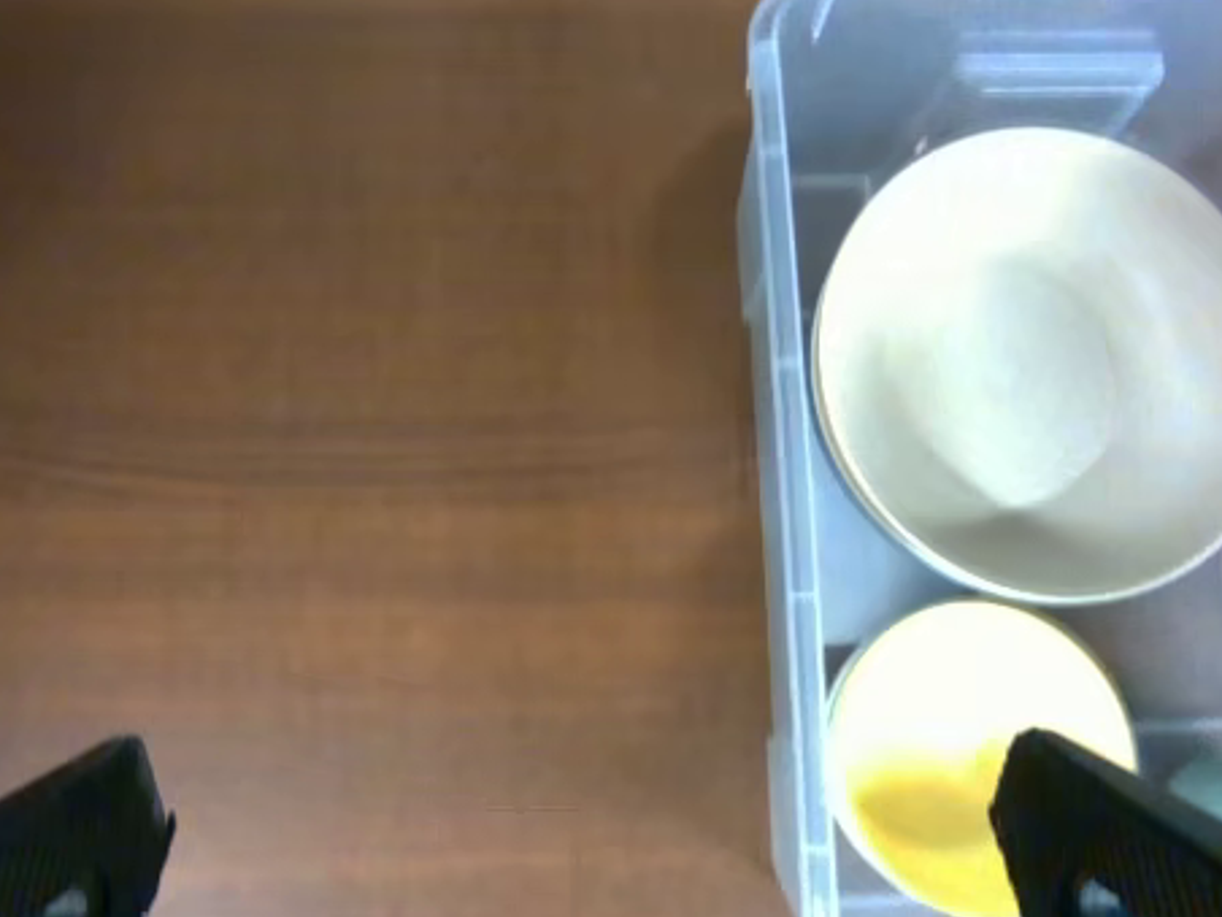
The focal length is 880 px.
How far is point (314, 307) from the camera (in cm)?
45.2
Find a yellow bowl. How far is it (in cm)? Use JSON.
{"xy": [974, 672], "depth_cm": 38.3}
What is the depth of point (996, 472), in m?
0.416
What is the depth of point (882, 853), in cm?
36.0
